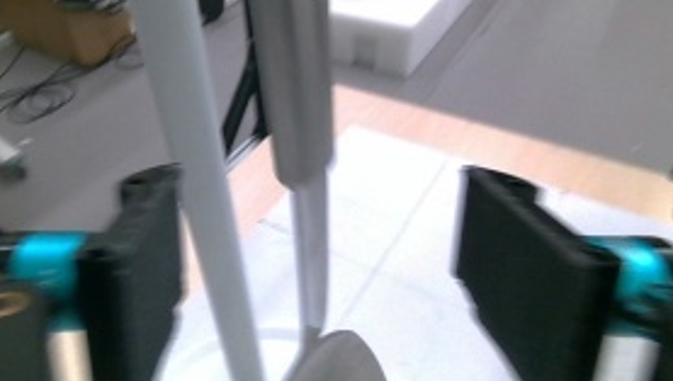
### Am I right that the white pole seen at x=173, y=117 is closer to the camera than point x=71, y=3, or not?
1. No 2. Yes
2.

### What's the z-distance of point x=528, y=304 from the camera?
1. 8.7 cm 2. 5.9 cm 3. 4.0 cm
1.

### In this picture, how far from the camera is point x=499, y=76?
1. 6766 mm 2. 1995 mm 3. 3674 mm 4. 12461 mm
2.

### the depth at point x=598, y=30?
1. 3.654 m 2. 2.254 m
2.

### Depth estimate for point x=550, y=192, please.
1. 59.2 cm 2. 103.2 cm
1.

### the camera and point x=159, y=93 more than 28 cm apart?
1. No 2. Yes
1.

